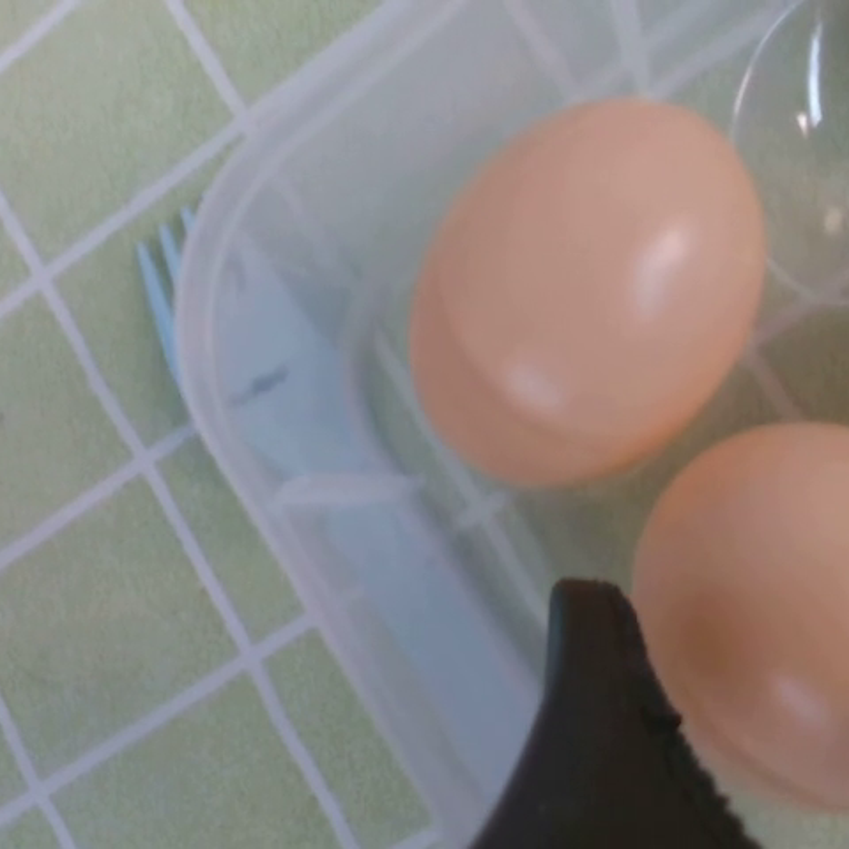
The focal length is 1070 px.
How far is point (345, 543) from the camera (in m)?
0.19
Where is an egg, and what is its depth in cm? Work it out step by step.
Position in the image: (810, 570)
Edge pixels: (811, 423), (811, 807)
Size in pixels = 807 - 423 = 384 px
Actual size ~ 4.7 cm
Depth = focal length * actual size / size in pixels = 1070 * 4.7 / 384 = 13.1 cm
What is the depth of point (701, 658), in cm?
12.9
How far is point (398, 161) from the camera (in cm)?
19.1
